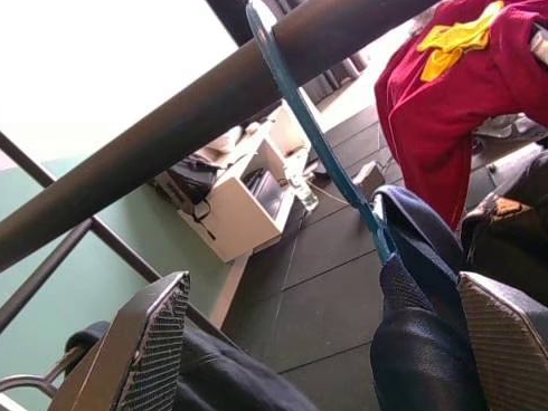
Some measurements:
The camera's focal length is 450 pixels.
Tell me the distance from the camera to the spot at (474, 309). The spot at (474, 309) sits about 0.099 meters away.
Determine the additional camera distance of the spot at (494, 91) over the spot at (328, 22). My estimate is 0.920 meters.
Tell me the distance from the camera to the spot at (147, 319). The depth is 0.085 meters.
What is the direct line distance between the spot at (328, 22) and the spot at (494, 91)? I get 1.071 meters.
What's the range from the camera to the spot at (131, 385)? It's 0.073 meters away.
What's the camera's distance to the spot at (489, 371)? 0.091 meters or so.
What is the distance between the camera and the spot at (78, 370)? Maybe 0.077 meters.
